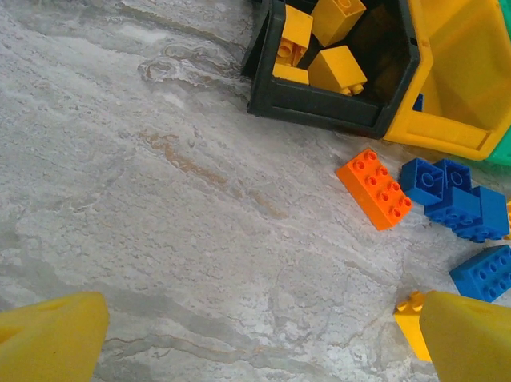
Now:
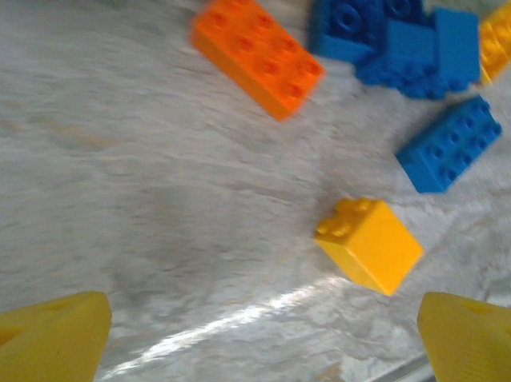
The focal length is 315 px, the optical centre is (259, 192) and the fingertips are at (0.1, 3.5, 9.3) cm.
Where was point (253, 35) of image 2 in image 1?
[377, 177]
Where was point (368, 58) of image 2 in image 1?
[436, 205]
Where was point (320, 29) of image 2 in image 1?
[414, 183]
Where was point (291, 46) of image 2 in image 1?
[397, 188]
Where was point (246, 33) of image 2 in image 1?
[374, 175]
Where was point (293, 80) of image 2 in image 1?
[397, 207]
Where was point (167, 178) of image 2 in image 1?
[310, 246]
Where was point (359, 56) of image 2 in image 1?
[431, 202]
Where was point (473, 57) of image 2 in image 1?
[504, 219]
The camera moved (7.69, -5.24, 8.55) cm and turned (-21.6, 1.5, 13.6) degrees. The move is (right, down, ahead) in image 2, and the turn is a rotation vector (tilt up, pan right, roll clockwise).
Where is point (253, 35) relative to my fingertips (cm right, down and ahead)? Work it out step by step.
Match in image 1: (377, 177)
Lens distortion: small
Without the rotation = (377, 177) rotated by (21.6, -1.5, -13.6) degrees = (358, 21)
Shift in x = 358 − 253 = 105 px
Pixels from centre = 358 − 259 = 99 px
Depth = (focal length × move right − pixels from centre × move ahead) / shift = (315 × 7.69 − 99 × 8.55) / 105 = (2422.35 − 846.45) / 105 = 1575.9 / 105 = 15.0 cm
Right of the camera = (x − centre x) × depth / focal length = (253 − 259) × 15.0 / 315 = -0.3 cm
Down from the camera = (y − centre y) × depth / focal length = (35 − 192) × 15.0 / 315 = -7.5 cm
Offset = (right, down, depth) − fingertips = (-0.3, -7.5, 15.0) − (0.1, 3.5, 9.3) = (-0.4, -11.0, 5.7) cm
Would closing now pinch that exact spot? no
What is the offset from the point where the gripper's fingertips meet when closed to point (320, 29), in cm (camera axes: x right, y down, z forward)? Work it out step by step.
Match in image 1: (414, 183)
Lens distortion: small
Without the rotation = (414, 183) rotated by (21.6, -1.5, -13.6) degrees = (398, 18)
Shift in x = 398 − 320 = 78 px
Pixels from centre = 398 − 259 = 139 px
Depth = (focal length × move right − pixels from centre × move ahead) / shift = (315 × 7.69 − 139 × 8.55) / 78 = (2422.35 − 1188.45) / 78 = 1233.9 / 78 = 15.8 cm
Right of the camera = (x − centre x) × depth / focal length = (320 − 259) × 15.8 / 315 = 3.1 cm
Down from the camera = (y − centre y) × depth / focal length = (29 − 192) × 15.8 / 315 = -8.2 cm
Offset = (right, down, depth) − fingertips = (3.1, -8.2, 15.8) − (0.1, 3.5, 9.3) = (3.0, -11.7, 6.5) cm
Would closing now pinch that exact spot? no
